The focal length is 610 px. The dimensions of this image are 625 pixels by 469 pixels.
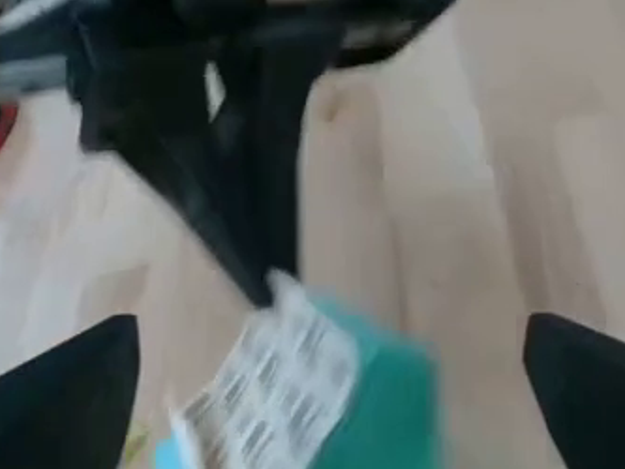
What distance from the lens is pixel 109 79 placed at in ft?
0.516

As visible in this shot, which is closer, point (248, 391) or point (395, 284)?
point (248, 391)

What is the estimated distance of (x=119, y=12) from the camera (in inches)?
6.52

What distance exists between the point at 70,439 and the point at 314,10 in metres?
0.159

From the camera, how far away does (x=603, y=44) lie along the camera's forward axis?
0.910 ft

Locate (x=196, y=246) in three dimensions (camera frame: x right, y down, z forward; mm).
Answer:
(-64, 7, 328)

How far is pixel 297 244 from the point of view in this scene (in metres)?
0.187

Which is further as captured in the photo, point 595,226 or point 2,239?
point 2,239

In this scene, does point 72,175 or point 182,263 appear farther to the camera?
point 72,175

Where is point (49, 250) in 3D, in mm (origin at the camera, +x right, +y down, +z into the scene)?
(-176, 11, 396)

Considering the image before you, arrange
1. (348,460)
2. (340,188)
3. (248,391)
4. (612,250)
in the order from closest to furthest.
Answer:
(348,460)
(248,391)
(612,250)
(340,188)

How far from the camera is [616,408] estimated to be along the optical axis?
0.084 m

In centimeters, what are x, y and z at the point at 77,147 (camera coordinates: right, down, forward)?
(-18.2, -6.8, 46.1)

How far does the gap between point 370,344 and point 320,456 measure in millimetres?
27

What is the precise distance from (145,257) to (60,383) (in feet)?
0.902

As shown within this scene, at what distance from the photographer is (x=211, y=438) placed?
0.165 meters

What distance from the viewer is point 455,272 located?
0.246 m

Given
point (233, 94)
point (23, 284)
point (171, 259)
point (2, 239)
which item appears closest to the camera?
point (233, 94)

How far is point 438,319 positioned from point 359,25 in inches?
4.46

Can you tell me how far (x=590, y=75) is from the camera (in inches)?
10.67

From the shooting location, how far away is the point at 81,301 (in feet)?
1.145

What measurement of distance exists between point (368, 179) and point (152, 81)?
0.152 m

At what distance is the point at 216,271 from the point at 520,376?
0.159m
